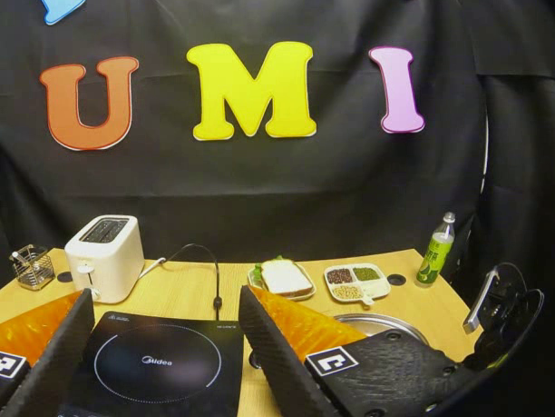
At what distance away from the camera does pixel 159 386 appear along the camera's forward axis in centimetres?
31.4

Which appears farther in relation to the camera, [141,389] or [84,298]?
[141,389]

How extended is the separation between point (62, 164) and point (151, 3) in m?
0.61

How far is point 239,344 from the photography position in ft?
1.41

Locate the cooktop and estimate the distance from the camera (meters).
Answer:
[151, 382], 0.316 meters

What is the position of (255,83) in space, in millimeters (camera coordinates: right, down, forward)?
(-41, -374, 710)

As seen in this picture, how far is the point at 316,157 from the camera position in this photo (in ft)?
2.62

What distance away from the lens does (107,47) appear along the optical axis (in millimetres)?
583

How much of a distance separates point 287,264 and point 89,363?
48.7cm

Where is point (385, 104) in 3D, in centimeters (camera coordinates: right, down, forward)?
(35.4, -32.7, 79.2)

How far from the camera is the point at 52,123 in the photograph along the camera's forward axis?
1.975 feet

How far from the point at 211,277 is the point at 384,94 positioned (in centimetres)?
75.5

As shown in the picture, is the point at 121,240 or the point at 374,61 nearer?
the point at 121,240

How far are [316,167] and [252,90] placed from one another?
294mm

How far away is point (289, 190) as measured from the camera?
0.81m

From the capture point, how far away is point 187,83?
67.2 cm

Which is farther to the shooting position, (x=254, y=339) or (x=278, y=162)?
(x=278, y=162)

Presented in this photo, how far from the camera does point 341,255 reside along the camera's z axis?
904 millimetres
